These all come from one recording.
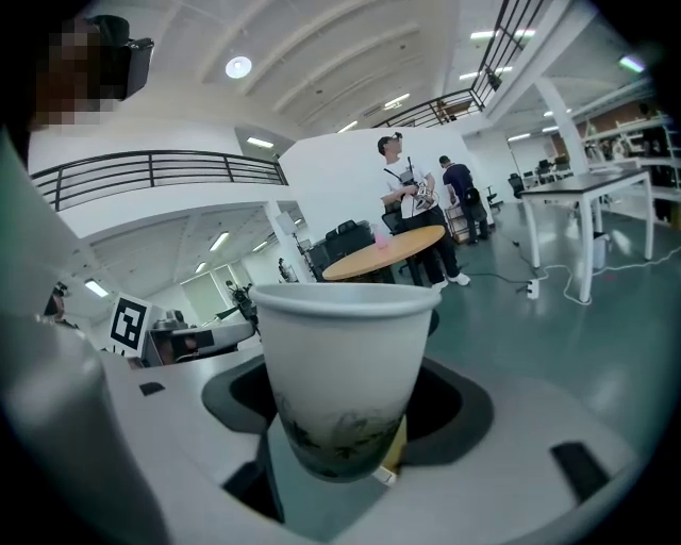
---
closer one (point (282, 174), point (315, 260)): point (315, 260)
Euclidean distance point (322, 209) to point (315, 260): 1.26 m
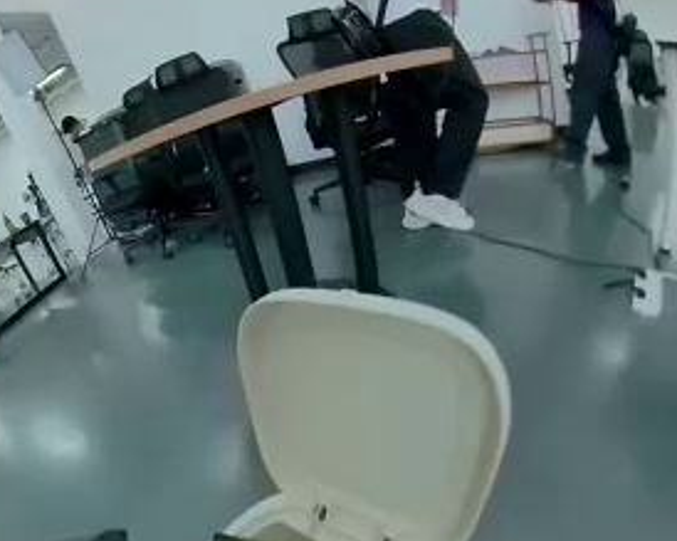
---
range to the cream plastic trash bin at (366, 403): 0.25 m
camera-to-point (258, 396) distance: 0.29 m
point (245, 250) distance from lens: 1.29 m
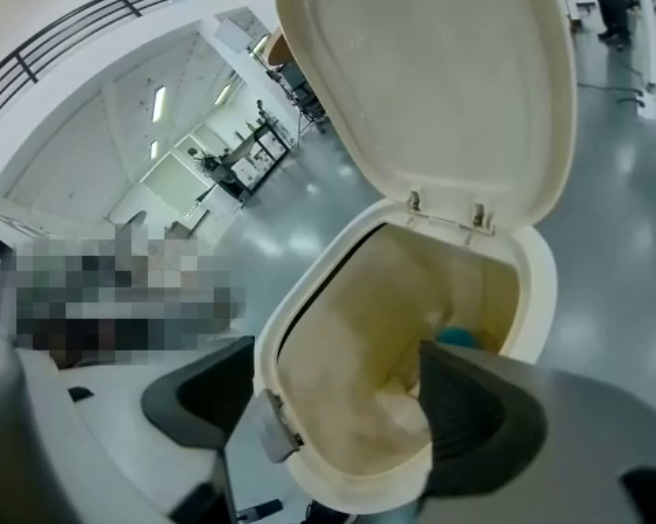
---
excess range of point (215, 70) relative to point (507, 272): 3.31 m
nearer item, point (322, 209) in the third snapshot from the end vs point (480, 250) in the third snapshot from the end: point (480, 250) in the third snapshot from the end
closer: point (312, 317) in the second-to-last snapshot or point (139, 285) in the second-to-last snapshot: point (312, 317) in the second-to-last snapshot
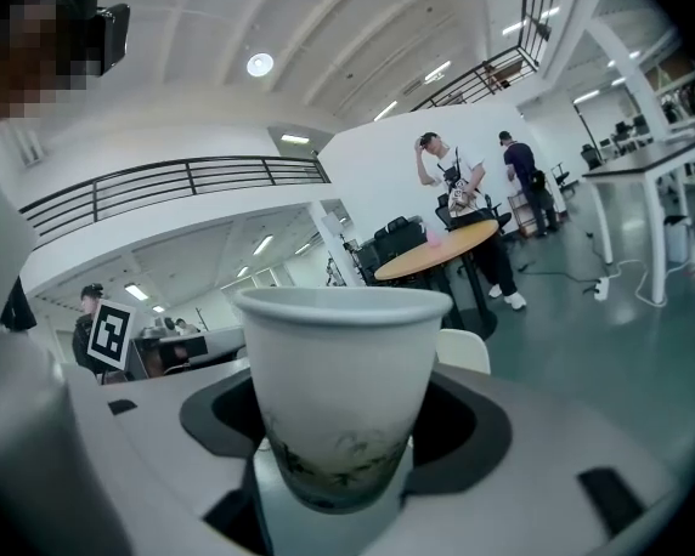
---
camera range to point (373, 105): 5.50 m
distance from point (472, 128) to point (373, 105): 5.61 m
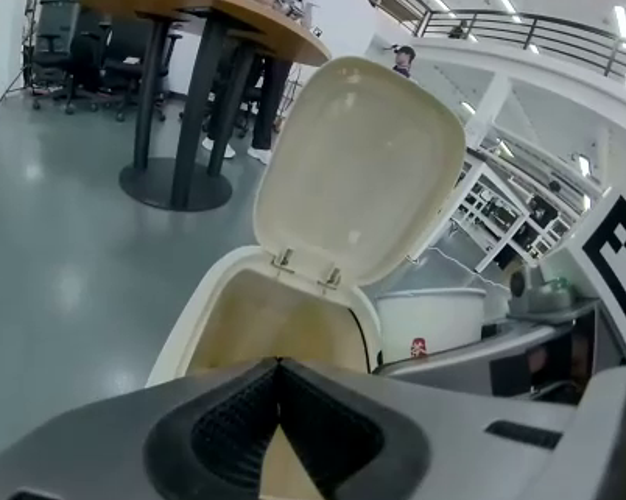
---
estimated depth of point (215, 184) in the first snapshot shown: 2.12 m
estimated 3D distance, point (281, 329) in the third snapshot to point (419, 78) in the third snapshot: 0.25 m
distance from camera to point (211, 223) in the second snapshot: 2.57 m
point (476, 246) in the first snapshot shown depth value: 2.05 m
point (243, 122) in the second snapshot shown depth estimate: 0.84 m
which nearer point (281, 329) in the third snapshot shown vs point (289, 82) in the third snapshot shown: point (281, 329) in the third snapshot shown
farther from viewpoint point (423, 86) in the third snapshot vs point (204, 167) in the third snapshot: point (204, 167) in the third snapshot
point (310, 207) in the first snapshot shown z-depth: 3.69 m
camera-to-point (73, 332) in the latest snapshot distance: 0.37 m
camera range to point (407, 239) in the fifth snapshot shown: 0.27 m
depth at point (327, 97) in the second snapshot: 1.13 m
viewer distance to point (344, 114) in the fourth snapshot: 5.59 m
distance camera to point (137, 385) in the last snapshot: 0.38 m
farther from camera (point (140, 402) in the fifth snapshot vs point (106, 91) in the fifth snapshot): point (106, 91) in the fifth snapshot
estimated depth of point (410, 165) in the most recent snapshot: 0.24 m
